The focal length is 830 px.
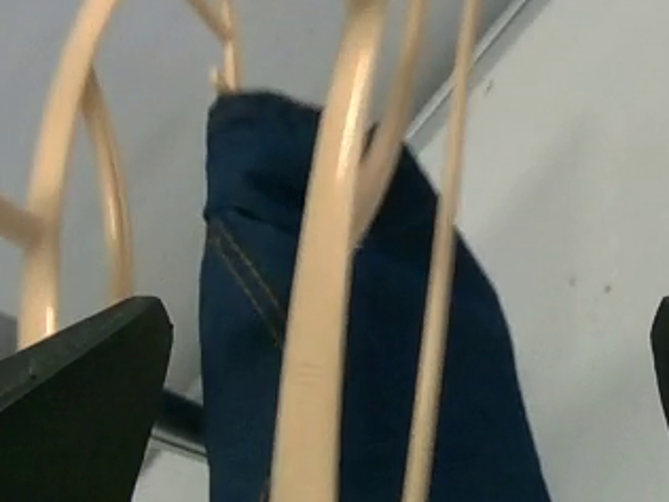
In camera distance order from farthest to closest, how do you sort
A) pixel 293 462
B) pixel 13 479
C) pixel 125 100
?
pixel 125 100, pixel 293 462, pixel 13 479

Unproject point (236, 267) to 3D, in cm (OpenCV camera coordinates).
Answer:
(-3.6, 0.6, 32.0)

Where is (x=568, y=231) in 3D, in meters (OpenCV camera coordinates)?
(0.182, -0.015, 0.627)

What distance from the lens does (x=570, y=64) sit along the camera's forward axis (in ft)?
2.243

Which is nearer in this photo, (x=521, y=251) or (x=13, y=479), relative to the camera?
(x=13, y=479)

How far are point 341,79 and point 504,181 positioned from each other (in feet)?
1.628

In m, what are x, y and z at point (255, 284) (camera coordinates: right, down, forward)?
(-0.029, 0.012, 0.314)

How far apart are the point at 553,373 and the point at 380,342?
0.276m

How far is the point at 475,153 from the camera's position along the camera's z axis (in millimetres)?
692

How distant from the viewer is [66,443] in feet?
0.386

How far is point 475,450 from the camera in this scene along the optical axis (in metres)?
0.369

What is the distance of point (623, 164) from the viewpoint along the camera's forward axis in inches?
24.67

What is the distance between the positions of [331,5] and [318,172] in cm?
48.7

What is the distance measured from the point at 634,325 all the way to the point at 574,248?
76 millimetres

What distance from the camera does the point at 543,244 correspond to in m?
0.632

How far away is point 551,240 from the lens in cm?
63.0

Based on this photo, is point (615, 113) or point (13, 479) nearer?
point (13, 479)

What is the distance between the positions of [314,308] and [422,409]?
195mm

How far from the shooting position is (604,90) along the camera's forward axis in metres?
0.659

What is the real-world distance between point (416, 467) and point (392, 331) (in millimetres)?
59

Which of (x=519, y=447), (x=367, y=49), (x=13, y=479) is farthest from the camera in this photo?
(x=519, y=447)

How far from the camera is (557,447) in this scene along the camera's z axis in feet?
1.866

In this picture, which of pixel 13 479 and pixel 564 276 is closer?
pixel 13 479
